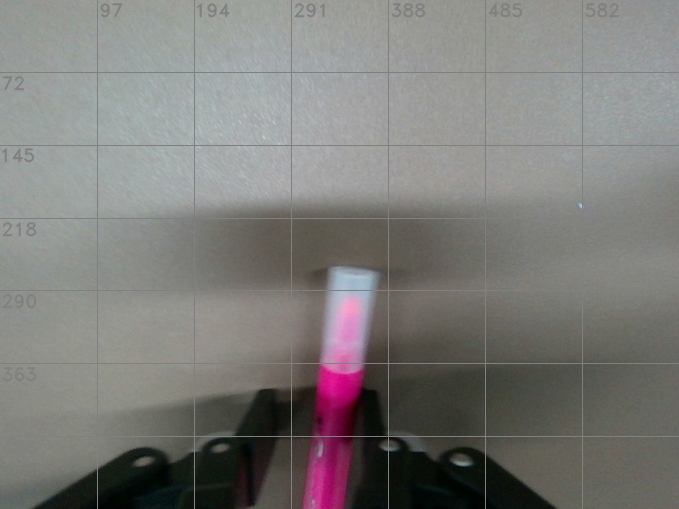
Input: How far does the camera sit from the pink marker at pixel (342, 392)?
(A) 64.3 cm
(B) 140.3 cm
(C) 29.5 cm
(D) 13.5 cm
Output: (D)
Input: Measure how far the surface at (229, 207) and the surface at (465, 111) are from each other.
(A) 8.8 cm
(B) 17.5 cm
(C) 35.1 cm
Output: (A)
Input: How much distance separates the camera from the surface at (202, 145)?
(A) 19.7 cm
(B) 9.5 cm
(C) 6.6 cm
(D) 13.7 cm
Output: (D)
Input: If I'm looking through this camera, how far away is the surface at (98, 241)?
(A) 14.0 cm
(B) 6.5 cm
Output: (A)
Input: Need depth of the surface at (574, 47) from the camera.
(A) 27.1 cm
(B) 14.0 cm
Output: (B)
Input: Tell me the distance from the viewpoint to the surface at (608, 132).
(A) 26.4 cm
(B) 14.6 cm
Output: (B)
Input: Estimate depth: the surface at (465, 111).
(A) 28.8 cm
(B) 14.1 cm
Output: (B)
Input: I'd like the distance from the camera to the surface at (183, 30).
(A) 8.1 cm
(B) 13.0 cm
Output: (B)
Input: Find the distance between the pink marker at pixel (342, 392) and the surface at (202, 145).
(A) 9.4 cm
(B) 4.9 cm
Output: (A)
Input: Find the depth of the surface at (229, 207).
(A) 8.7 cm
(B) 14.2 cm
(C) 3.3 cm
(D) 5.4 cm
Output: (B)
